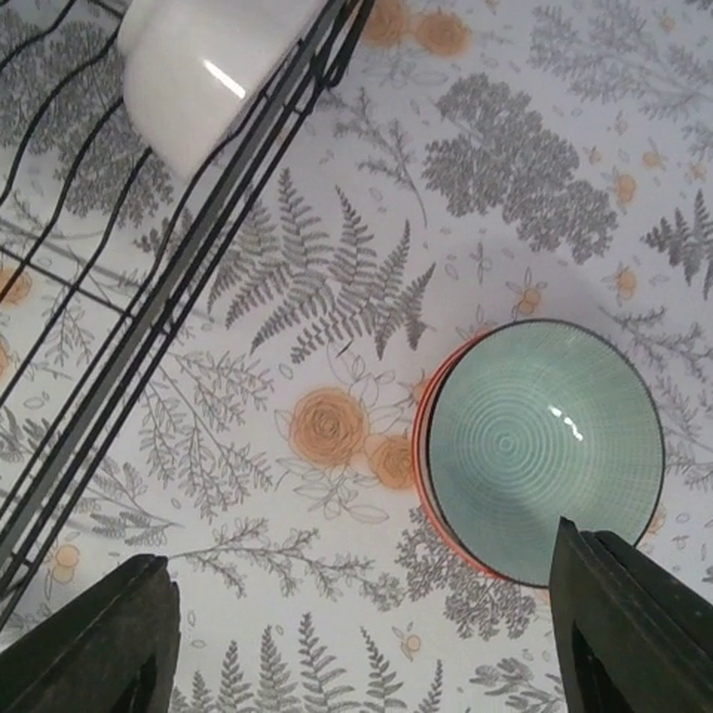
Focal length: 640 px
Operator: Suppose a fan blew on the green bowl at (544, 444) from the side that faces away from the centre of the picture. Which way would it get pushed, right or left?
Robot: Left.
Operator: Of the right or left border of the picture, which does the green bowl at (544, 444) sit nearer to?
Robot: Right.
